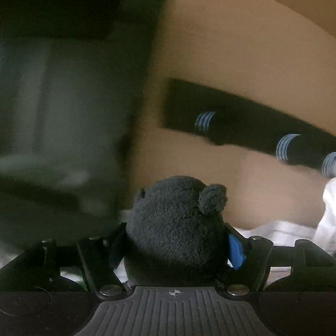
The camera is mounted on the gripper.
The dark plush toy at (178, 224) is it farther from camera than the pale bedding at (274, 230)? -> no
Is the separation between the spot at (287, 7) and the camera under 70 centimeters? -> yes
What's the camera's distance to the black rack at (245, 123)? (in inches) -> Roughly 13.8 inches.
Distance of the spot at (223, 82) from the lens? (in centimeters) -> Around 33.2 centimeters.
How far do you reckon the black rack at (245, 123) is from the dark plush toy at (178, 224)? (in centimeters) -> Around 29.7 centimeters, point to point.
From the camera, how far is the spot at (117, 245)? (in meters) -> It's 0.105 meters away.
